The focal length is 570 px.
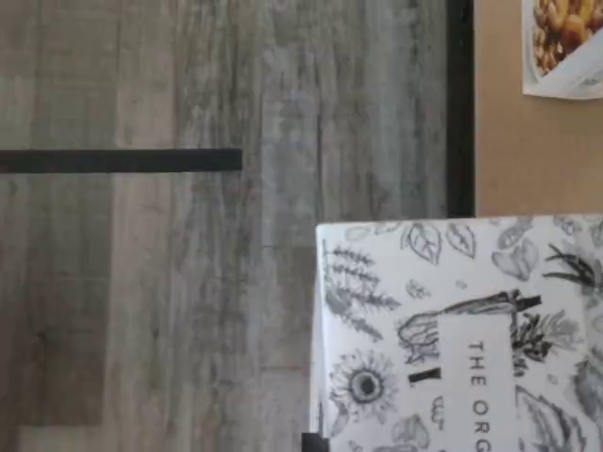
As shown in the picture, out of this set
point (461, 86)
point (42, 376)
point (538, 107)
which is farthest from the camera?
point (461, 86)

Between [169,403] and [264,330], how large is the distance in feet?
0.298

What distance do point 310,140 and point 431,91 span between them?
11.0 centimetres

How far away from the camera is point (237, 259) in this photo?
0.454m

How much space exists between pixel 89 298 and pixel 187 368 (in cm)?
9.5

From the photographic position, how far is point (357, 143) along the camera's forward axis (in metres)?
0.468

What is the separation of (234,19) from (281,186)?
14.7 cm

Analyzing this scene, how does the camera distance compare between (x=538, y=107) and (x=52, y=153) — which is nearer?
(x=538, y=107)

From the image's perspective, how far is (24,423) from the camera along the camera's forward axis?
17.16 inches

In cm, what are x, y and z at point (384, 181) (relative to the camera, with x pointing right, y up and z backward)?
(6.2, 4.5, -46.5)

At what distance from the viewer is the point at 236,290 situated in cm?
45.1

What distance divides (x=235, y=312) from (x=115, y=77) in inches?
8.49

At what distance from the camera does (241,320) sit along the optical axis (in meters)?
0.449

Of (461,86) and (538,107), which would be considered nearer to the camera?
(538,107)

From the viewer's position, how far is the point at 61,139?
46.2cm

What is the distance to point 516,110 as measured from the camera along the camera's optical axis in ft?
1.304

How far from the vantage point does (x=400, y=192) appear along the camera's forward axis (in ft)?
1.525

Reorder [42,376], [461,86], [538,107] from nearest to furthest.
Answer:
[538,107]
[42,376]
[461,86]

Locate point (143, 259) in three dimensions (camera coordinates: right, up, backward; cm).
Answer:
(-13.2, -1.8, -45.3)

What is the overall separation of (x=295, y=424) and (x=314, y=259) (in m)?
0.129

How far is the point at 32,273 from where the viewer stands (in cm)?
44.9

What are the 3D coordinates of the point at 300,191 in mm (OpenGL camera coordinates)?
(-8, 36, -462)
